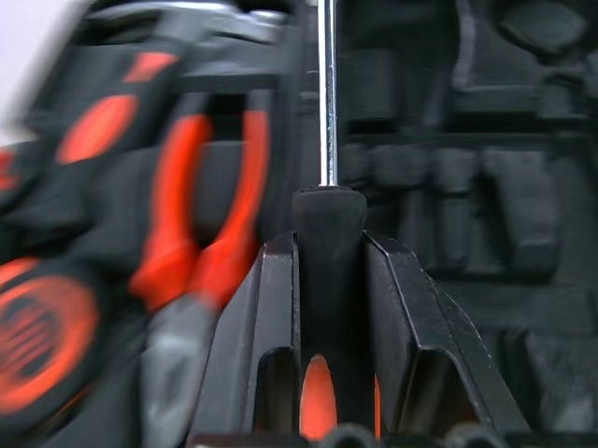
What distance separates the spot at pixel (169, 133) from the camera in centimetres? I'd estimate 17.1 cm.
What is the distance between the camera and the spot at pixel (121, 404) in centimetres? Depth: 12.3 cm.
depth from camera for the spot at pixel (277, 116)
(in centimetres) Its depth is about 16.3 cm.
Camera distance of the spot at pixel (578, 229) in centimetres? Its depth is about 13.7 cm.
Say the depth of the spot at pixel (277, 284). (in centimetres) Its depth is about 7.1 cm.
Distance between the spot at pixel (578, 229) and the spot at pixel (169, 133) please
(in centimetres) I'd say 17.5 cm.
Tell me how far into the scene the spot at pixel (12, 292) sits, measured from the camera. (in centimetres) It's roughly 14.1 cm from the lens.
